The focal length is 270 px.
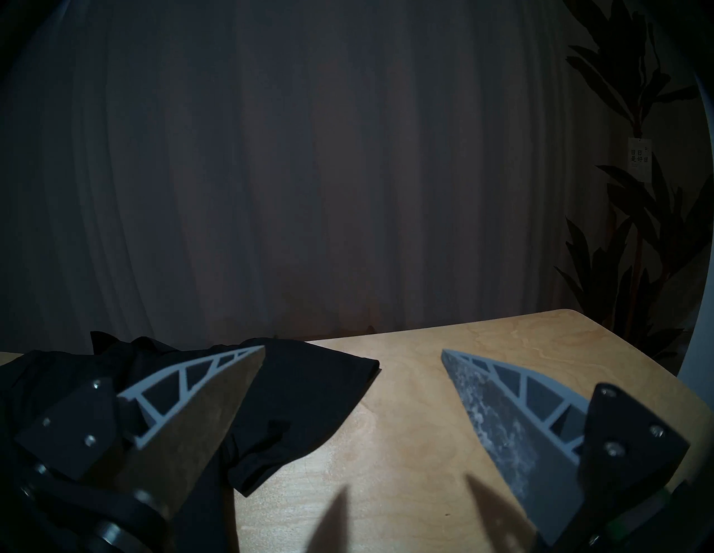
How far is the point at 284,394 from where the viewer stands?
24.8 cm

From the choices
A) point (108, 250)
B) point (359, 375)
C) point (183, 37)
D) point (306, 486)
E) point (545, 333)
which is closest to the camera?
point (306, 486)

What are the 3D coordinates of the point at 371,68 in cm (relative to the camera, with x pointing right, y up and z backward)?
(5.7, 62.0, -75.1)

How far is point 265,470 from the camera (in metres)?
0.183

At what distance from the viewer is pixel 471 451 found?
0.607 feet

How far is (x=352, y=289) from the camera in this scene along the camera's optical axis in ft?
3.260

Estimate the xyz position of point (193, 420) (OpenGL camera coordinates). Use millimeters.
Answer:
(-43, -40, -68)

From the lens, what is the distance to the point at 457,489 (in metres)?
0.158

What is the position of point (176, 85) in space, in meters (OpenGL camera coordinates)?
(-0.561, 0.601, -0.733)

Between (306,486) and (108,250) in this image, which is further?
(108,250)

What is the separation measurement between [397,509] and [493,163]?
0.953 meters

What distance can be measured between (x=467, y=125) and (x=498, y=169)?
0.572ft

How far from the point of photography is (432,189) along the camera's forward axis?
857 mm

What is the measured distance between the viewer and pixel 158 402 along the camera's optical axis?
0.068 metres

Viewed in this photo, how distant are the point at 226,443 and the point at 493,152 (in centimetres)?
98.7

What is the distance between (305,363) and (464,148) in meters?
0.827

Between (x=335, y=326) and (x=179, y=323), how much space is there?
58.2 centimetres

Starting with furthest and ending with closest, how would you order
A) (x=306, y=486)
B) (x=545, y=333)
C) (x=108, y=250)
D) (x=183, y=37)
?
1. (x=108, y=250)
2. (x=183, y=37)
3. (x=545, y=333)
4. (x=306, y=486)

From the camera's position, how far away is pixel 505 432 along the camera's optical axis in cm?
6.8

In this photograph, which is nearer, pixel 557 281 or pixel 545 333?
pixel 545 333

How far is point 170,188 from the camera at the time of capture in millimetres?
827

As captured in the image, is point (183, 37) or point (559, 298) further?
point (559, 298)

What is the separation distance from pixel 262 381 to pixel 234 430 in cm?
6.5
